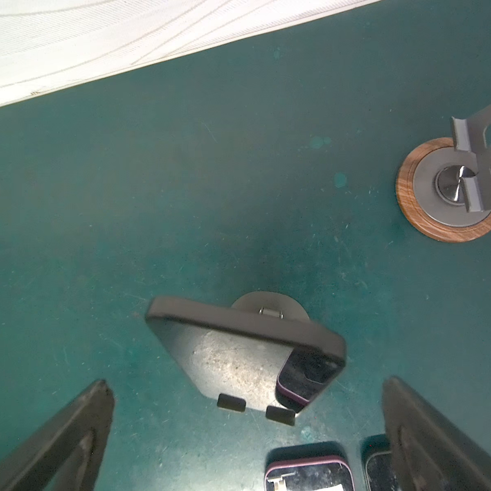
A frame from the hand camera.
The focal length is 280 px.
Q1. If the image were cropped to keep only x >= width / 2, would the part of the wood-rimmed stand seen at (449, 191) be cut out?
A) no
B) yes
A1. A

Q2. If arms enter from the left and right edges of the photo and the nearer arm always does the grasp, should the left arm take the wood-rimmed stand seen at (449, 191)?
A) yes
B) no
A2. B

